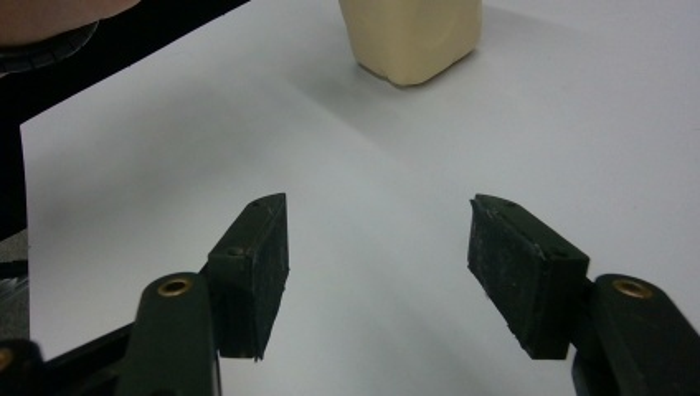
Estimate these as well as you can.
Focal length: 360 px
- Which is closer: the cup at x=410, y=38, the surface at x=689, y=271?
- Going with the surface at x=689, y=271.
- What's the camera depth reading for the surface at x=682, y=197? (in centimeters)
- Estimated at 16.5 cm.
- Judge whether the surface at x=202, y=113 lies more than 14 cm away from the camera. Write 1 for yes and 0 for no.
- 1
